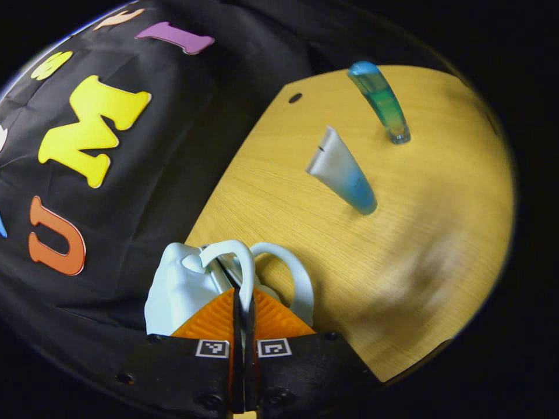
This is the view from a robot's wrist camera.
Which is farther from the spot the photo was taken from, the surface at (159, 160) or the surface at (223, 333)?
The surface at (159, 160).
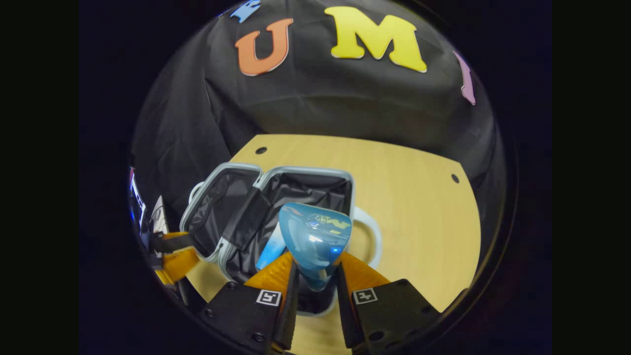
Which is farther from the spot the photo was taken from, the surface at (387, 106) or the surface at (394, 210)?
The surface at (387, 106).
